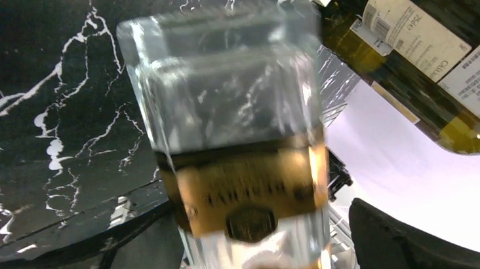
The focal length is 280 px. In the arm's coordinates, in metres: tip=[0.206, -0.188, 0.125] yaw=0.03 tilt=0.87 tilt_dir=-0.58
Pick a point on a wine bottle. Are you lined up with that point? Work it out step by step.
Wine bottle: pixel (464, 135)
Going straight down, the gripper lands at: (141, 62)
Gap right in the image ≈ 0.174 m
Gap up in the image ≈ -0.097 m
Image right, in the arm's axes = (cos(yaw), sin(yaw)) = (cos(0.03), sin(0.03)) = (1.000, 0.030)
Image up, in the arm's axes = (-sin(yaw), cos(yaw)) = (-0.030, 1.000)
Move = gap right × image right + gap up × image up = 0.174 × (1.000, 0.030) + (-0.097) × (-0.030, 1.000) = (0.177, -0.092) m
New position = tip + move = (0.206, -0.188) + (0.177, -0.092) = (0.383, -0.280) m
Length of the move = √(0.177² + (-0.092)²) = 0.199 m
Lined up (within 0.02 m)? 0.199 ≥ 0.02, so no
